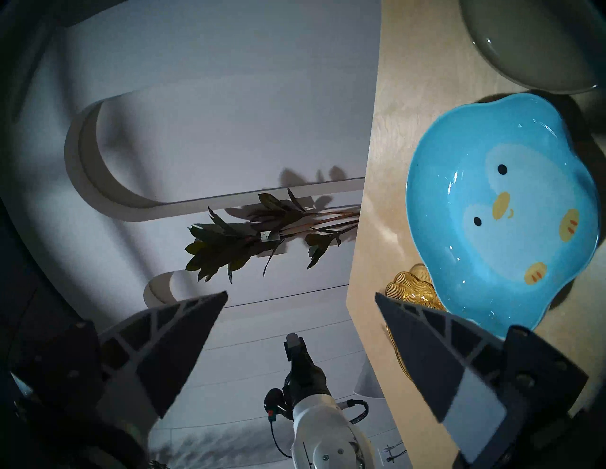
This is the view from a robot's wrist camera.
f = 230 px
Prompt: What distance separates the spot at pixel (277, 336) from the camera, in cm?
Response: 258.2 cm

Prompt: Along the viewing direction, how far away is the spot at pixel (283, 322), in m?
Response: 2.469 m

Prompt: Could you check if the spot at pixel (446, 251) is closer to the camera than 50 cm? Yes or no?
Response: Yes

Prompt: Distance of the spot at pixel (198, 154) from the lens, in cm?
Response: 148.9 cm

